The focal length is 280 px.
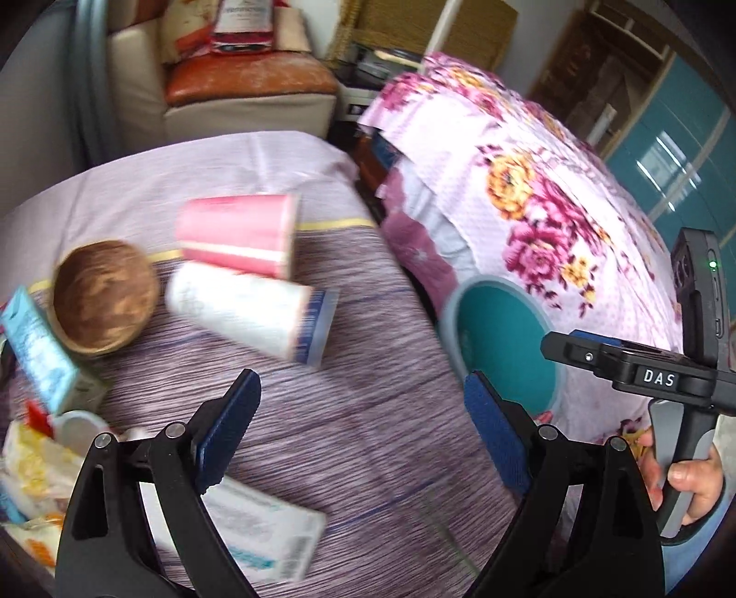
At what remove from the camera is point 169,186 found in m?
0.248

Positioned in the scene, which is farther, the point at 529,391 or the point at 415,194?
the point at 415,194

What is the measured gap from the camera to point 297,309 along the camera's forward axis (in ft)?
0.542

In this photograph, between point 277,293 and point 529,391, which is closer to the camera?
point 277,293

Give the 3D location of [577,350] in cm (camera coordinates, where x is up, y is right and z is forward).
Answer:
(-3.1, 13.0, 13.1)

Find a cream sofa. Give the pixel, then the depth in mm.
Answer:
(239, 106), 727 mm

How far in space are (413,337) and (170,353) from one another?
19.8 cm

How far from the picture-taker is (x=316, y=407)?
0.618 feet

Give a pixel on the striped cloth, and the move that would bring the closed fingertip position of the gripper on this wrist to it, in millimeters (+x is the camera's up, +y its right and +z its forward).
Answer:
[368,436], offset (-64, 6, 56)

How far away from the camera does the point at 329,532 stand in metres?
0.142

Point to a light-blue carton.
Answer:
[39,345]

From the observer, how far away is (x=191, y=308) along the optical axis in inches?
6.37

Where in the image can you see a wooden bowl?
(104, 294)

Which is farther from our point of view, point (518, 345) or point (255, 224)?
point (518, 345)

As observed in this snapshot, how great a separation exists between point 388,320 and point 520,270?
31.9cm

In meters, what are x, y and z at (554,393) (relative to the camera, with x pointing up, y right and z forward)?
(-0.140, 0.287, 0.328)

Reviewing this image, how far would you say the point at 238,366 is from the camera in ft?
0.612

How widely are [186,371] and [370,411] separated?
13.8 cm

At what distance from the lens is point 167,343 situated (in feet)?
0.579

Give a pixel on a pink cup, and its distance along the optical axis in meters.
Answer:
[239, 234], 0.174 meters

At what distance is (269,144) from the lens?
32.8cm

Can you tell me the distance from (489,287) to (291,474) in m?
0.379

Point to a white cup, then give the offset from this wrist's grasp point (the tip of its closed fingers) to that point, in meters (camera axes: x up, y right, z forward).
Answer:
(248, 317), offset (0.024, -0.068, 0.032)
